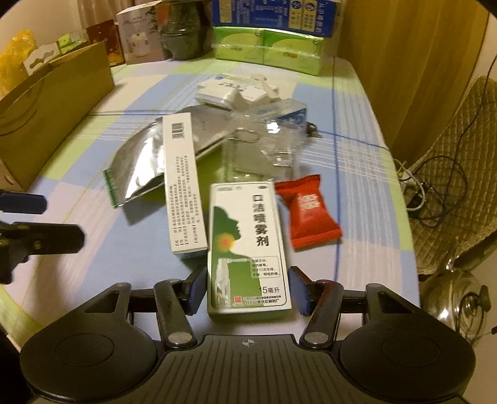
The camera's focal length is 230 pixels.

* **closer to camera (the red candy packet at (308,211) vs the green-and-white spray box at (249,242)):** the green-and-white spray box
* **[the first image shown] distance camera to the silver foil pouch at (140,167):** 8 inches
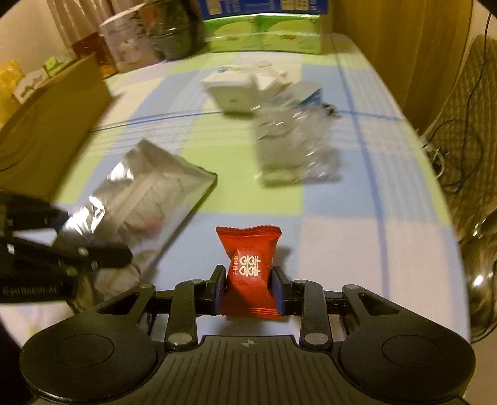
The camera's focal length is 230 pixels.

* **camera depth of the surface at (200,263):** 8 inches
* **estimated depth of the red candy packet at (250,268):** 5 inches
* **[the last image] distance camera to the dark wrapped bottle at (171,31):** 16 inches
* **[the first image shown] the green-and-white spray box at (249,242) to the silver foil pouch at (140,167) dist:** 5 inches
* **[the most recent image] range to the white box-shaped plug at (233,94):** 10 inches
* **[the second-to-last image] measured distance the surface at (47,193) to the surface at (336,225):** 15 inches
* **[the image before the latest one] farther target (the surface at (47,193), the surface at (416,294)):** the surface at (47,193)
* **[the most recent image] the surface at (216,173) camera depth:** 10 inches
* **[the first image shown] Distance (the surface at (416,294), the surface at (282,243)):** 6 inches
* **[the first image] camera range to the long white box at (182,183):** 7 inches
